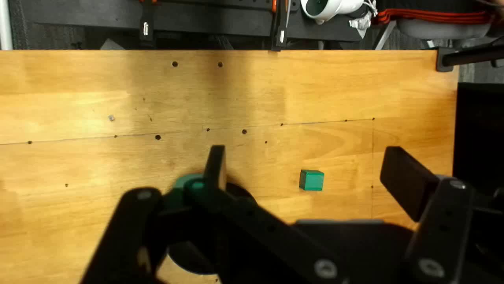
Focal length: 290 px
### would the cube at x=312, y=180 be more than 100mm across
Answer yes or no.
No

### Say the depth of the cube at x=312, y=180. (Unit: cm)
63.1cm

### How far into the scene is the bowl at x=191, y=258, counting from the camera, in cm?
49.9cm

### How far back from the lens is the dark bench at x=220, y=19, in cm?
57.5cm

